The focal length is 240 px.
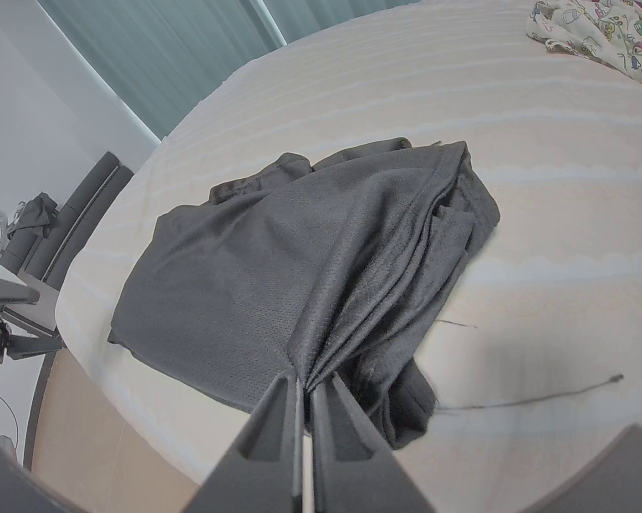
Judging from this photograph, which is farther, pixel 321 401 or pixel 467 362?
pixel 467 362

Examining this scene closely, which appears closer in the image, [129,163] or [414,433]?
[414,433]

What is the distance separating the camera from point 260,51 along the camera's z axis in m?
1.167

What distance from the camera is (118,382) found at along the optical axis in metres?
0.175

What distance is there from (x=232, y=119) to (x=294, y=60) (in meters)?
0.333

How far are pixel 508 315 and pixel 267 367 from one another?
0.412 feet

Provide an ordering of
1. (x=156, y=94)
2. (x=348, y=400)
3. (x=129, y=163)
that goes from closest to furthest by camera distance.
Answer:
(x=348, y=400)
(x=156, y=94)
(x=129, y=163)

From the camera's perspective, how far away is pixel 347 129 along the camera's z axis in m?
0.242

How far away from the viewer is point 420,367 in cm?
10.7

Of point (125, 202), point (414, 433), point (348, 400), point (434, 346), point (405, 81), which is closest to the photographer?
point (348, 400)

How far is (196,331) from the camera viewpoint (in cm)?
14.0

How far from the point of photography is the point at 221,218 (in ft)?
0.634

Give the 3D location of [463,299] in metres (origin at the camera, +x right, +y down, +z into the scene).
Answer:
(0.076, 0.023, 0.116)

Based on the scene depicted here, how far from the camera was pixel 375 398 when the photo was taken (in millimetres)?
94

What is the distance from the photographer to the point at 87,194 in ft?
4.252

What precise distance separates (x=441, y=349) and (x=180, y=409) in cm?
17.9

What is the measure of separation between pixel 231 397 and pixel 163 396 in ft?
0.302

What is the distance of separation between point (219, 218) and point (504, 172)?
0.230 m

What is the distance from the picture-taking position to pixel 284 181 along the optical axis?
201mm

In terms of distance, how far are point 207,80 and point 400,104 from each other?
184.4cm

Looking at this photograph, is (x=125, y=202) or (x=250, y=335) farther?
(x=125, y=202)

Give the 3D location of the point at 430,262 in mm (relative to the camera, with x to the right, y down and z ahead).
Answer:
(55, 3, 114)

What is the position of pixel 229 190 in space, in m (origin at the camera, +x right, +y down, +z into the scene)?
(-0.091, -0.065, 0.218)
